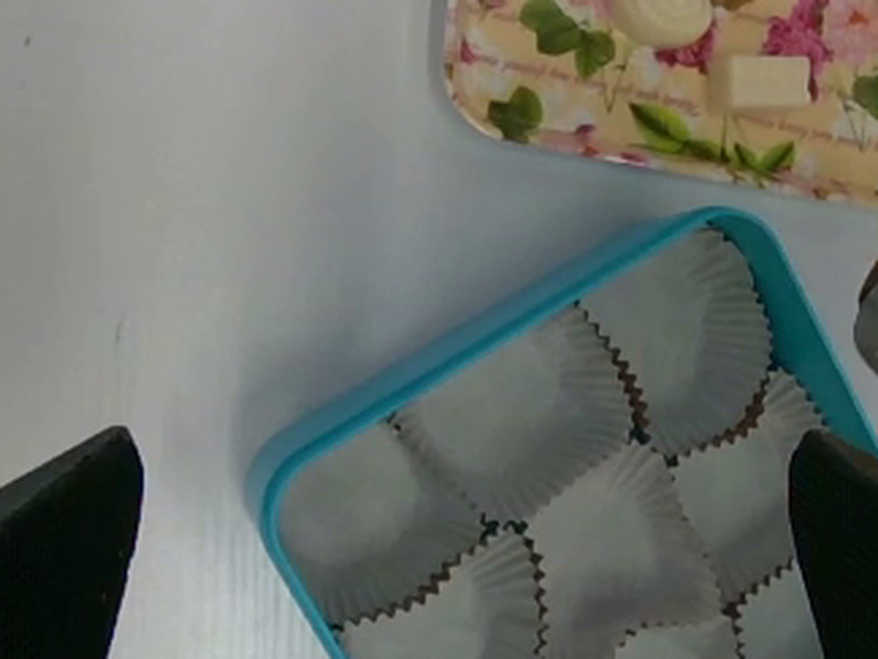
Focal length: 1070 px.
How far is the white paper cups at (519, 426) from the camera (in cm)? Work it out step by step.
Actual size ≈ 6.8 cm
Opposite edges: (445, 477), (615, 360)
Size in the image = √((615 - 445)² + (477 - 360)²) = 206 px
Distance = focal length · actual size / size in the image = 1070 · 6.8 / 206 = 35.3 cm
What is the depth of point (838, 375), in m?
0.35
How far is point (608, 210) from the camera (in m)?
0.38
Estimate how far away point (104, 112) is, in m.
0.33
